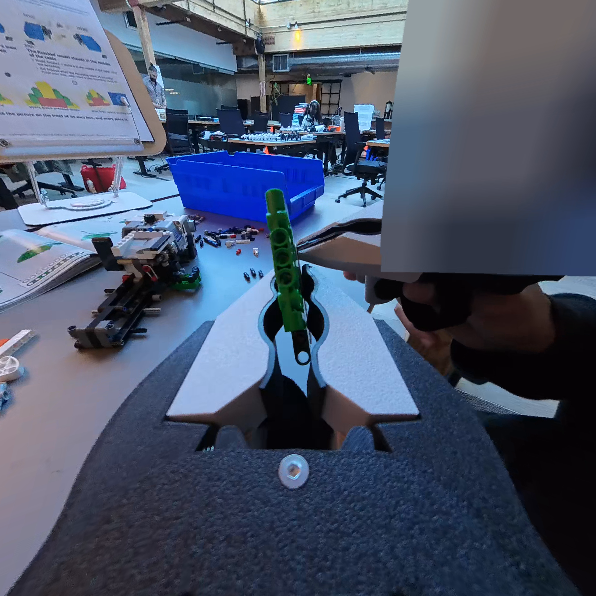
**Question:** please estimate depth for the point at x=382, y=586
In centimeters, please.
**Answer:** Roughly 3.7cm.

**Question:** please estimate depth for the stand located at x=64, y=80
In centimeters, please.
**Answer:** Roughly 44.2cm.

**Question:** please estimate depth for the part-built truck model located at x=151, y=255
In centimeters, please.
**Answer:** Roughly 27.5cm.

**Question:** please estimate depth for the point at x=474, y=302
In centimeters, please.
**Answer:** Roughly 15.1cm.

**Question:** please estimate depth for the point at x=219, y=138
In centimeters, please.
**Answer:** Roughly 283.6cm.

**Question:** please estimate depth for the grey table located at x=48, y=403
In centimeters, please.
**Answer:** Roughly 18.9cm.

**Question:** Depth of the thin black beam located at x=301, y=348 from the viewer (centimeters)?
**Answer:** Roughly 11.4cm.

**Question:** Let me know the depth of the blue bin located at x=238, y=187. In centimeters, please.
**Answer:** Roughly 49.8cm.

